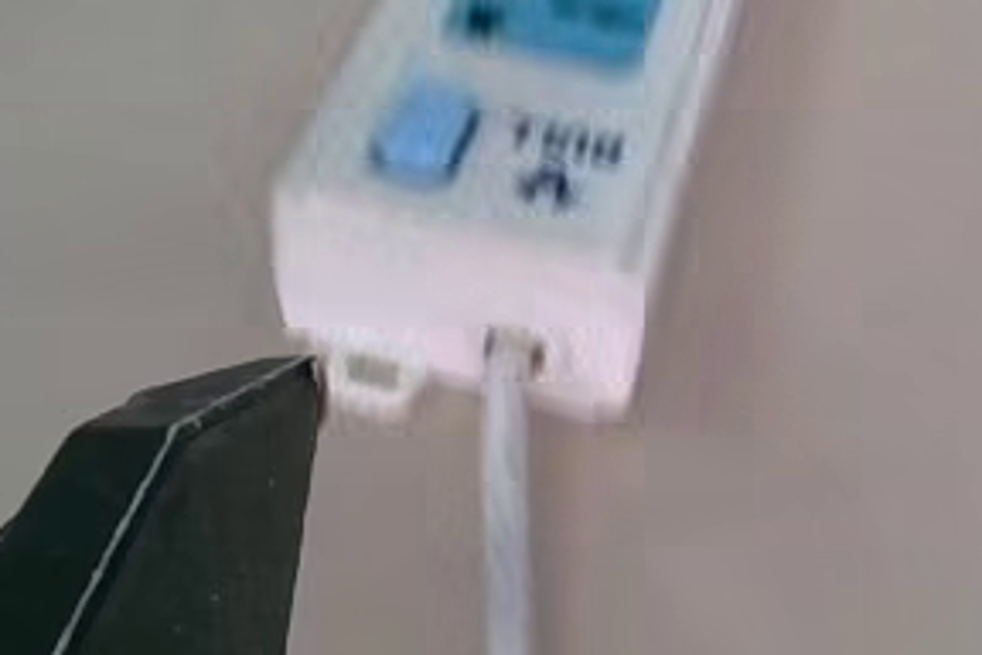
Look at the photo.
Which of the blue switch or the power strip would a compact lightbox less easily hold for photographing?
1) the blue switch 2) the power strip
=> 2
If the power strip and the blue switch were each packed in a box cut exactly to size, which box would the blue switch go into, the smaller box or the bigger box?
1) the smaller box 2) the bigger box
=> 1
